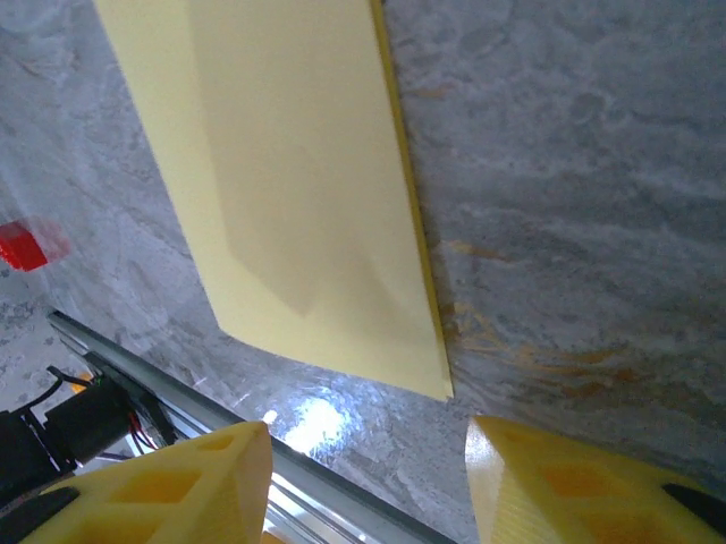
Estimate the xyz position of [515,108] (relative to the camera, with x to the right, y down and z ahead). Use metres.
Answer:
(0.021, -0.023, 0.063)

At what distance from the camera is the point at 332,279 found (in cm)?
11.2

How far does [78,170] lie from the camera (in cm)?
21.1

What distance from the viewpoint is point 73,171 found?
21.8 centimetres

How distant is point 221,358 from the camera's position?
201 mm

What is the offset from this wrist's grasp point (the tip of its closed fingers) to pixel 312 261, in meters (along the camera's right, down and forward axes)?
(-0.014, -0.038, 0.021)

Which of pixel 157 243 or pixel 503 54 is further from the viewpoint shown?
pixel 157 243

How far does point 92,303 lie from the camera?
0.352 meters

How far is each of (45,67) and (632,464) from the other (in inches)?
9.02

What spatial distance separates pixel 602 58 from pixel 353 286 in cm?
7.0

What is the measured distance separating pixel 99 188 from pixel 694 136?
0.223 m

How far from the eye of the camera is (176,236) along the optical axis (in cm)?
16.8

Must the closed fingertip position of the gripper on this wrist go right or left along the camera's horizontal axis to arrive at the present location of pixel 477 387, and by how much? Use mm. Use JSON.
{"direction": "right", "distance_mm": 23}

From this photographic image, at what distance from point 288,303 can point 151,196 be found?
7.7 centimetres

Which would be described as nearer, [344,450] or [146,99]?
[146,99]

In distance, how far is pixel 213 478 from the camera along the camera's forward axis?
67 mm

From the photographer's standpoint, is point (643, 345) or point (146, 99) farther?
point (146, 99)

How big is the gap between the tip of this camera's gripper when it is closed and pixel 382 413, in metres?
0.036

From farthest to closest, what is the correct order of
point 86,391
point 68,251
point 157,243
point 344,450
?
point 86,391 > point 68,251 > point 157,243 > point 344,450

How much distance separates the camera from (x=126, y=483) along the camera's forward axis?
2.64 inches

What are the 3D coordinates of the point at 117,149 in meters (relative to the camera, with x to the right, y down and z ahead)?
(-0.094, -0.047, 0.167)

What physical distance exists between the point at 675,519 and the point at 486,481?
0.102 feet

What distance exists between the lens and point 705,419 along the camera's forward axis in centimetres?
6.6

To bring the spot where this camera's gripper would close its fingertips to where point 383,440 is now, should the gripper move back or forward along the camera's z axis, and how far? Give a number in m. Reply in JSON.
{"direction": "forward", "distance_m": 0.043}

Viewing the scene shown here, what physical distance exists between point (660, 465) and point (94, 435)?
1.519ft

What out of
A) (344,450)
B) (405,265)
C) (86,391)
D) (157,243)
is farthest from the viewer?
(86,391)

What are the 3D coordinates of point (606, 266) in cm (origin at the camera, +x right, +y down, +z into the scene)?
(3.5, -0.1, 6.5)
